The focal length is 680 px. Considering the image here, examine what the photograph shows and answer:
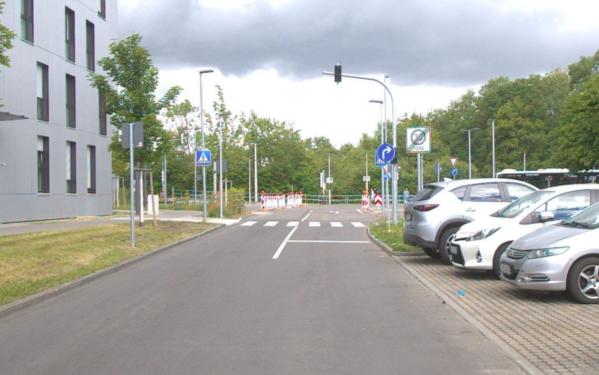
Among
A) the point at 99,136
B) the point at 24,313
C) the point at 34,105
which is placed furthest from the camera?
the point at 99,136

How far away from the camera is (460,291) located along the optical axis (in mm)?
10007

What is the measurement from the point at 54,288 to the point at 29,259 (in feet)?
12.2

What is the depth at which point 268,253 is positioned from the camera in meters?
16.8

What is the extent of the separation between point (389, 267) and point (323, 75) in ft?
43.9

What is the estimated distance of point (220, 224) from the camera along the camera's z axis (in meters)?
30.5

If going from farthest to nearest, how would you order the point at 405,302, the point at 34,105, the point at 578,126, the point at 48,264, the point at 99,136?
the point at 99,136, the point at 34,105, the point at 578,126, the point at 48,264, the point at 405,302

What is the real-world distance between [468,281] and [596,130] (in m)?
14.2

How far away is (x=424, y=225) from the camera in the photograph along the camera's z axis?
13.6 meters

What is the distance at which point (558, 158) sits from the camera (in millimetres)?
25219

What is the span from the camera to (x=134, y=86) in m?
23.6

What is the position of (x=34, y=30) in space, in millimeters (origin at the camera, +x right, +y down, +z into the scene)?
(-10486, -5905, 27341)

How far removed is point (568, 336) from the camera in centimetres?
674

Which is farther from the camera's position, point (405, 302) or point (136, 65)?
point (136, 65)

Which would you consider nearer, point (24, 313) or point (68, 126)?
point (24, 313)

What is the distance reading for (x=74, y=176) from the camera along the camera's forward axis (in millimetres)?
31100

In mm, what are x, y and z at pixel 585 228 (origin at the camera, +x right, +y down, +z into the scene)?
(3800, 518, 8864)

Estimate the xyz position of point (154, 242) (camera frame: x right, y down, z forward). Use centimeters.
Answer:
(-390, 142, 1848)

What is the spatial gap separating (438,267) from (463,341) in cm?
657

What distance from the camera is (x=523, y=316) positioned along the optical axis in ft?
26.0

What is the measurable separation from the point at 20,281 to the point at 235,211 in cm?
2652

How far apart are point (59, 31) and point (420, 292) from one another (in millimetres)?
24042

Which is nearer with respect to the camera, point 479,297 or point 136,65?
point 479,297
